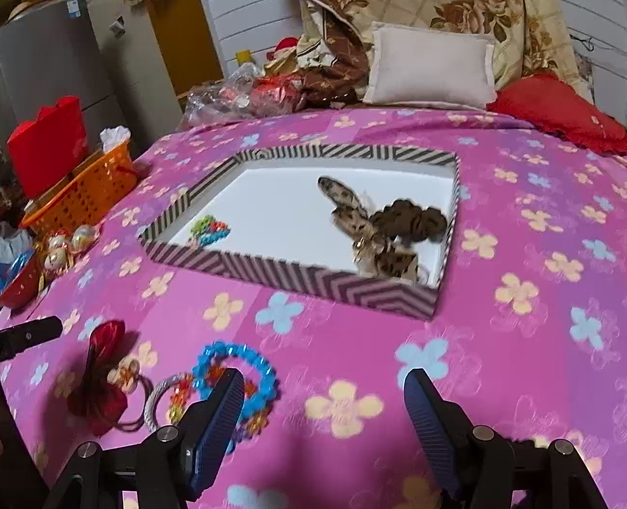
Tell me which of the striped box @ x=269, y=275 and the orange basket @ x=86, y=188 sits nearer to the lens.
The striped box
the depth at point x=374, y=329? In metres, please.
0.20 metres
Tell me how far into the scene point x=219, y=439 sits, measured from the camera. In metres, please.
0.08 metres
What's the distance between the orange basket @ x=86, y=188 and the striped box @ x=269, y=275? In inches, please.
22 inches
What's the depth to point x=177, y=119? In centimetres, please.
143 centimetres
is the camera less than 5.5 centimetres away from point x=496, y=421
No
